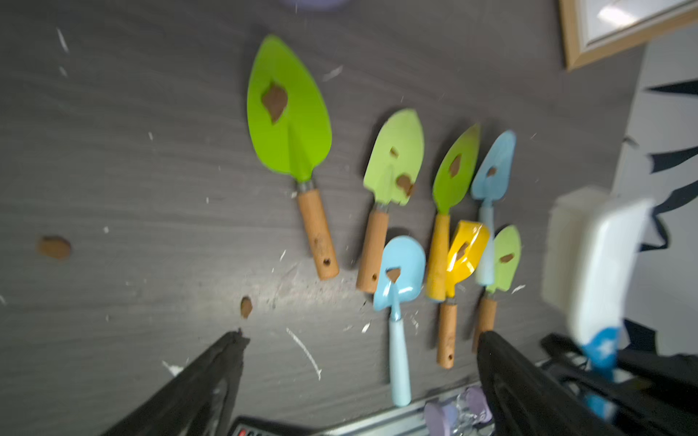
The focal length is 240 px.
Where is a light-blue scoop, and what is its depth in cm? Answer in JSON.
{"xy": [403, 253], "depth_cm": 29.3}
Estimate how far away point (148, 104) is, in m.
0.179
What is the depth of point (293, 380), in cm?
26.5
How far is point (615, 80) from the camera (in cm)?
47.8
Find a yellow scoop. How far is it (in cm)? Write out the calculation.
Pixel: (471, 238)
Endpoints: (437, 357), (475, 222)
Size in the image = √((475 - 437)² + (357 - 222)²) = 140 px
Physical size ≈ 18.2 cm
Depth = focal length × physical size / size in the image = 240 × 18.2 / 140 = 31.2 cm
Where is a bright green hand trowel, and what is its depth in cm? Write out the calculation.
Pixel: (287, 111)
Endpoints: (266, 166), (330, 147)
Size in the image = √((330 - 266)² + (166 - 147)²) = 67 px
Physical size ≈ 6.1 cm
Depth = focal length × physical size / size in the image = 240 × 6.1 / 67 = 21.9 cm
